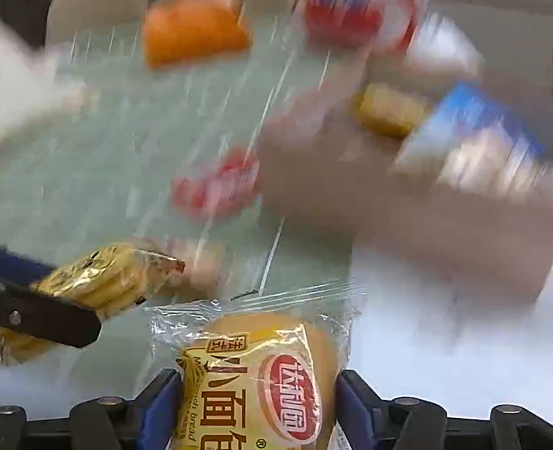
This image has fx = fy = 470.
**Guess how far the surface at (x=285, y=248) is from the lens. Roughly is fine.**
Approximately 301 mm

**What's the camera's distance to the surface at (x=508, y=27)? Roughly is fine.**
Approximately 1222 mm

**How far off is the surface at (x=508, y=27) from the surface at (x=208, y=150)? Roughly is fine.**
Approximately 1245 mm

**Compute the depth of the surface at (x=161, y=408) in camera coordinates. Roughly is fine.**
Approximately 99 mm

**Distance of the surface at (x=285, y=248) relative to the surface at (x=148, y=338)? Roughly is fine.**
Approximately 105 mm

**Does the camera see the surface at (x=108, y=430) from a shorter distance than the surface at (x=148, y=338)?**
Yes

